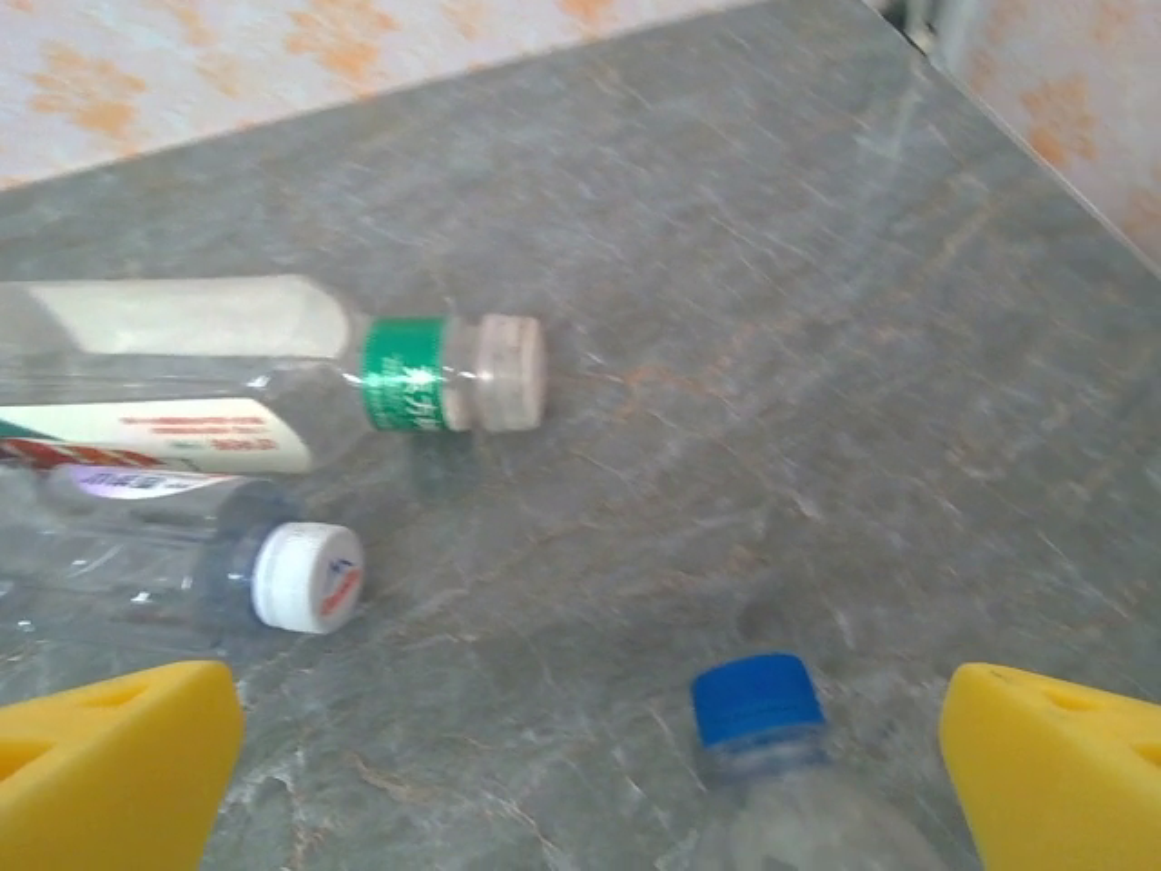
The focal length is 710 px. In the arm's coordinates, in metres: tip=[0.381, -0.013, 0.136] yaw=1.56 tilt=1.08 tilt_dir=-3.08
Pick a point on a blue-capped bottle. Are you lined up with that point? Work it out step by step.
Blue-capped bottle: at (788, 812)
Where the gripper would land if lowered vertically: (654, 815)
Offset right in the image ~ 0.032 m
Offset up in the image ~ -0.004 m
Image right, in the arm's axes = (cos(yaw), sin(yaw)) = (cos(1.56), sin(1.56)) = (0.011, 1.000)
Image up, in the arm's axes = (-sin(yaw), cos(yaw)) = (-1.000, 0.011)
Move = offset right * image right + offset up * image up = 0.032 * (0.011, 1.000) + (-0.004) * (-1.000, 0.011) = (0.004, 0.032) m
Goal = tip + move = (0.381, -0.013) + (0.004, 0.032) = (0.385, 0.019) m
Distance to move = sqrt(0.004**2 + 0.032**2) = 0.032 m
Lined up (within 0.02 m)? 0.032 >= 0.02, so no
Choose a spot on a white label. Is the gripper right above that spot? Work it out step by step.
White label: at (171, 434)
Where the gripper would land if lowered vertically: (654, 815)
Offset right in the image ~ -0.148 m
Offset up in the image ~ 0.107 m
Image right, in the arm's axes = (cos(yaw), sin(yaw)) = (cos(1.56), sin(1.56)) = (0.011, 1.000)
Image up, in the arm's axes = (-sin(yaw), cos(yaw)) = (-1.000, 0.011)
Move = offset right * image right + offset up * image up = -0.148 * (0.011, 1.000) + 0.107 * (-1.000, 0.011) = (-0.109, -0.147) m
Goal = tip + move = (0.381, -0.013) + (-0.109, -0.147) = (0.272, -0.160) m
Distance to move = sqrt((-0.109)**2 + (-0.147)**2) = 0.183 m
Lined up (within 0.02 m)? 0.183 >= 0.02, so no
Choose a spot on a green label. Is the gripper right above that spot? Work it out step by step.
Green label: at (405, 345)
Where the gripper would land if lowered vertically: (654, 815)
Offset right in the image ~ -0.071 m
Offset up in the image ~ 0.134 m
Image right, in the arm's axes = (cos(yaw), sin(yaw)) = (cos(1.56), sin(1.56)) = (0.011, 1.000)
Image up, in the arm's axes = (-sin(yaw), cos(yaw)) = (-1.000, 0.011)
Move = offset right * image right + offset up * image up = -0.071 * (0.011, 1.000) + 0.134 * (-1.000, 0.011) = (-0.135, -0.070) m
Goal = tip + move = (0.381, -0.013) + (-0.135, -0.070) = (0.246, -0.083) m
Distance to move = sqrt((-0.135)**2 + (-0.070)**2) = 0.152 m
Lined up (within 0.02 m)? 0.152 >= 0.02, so no
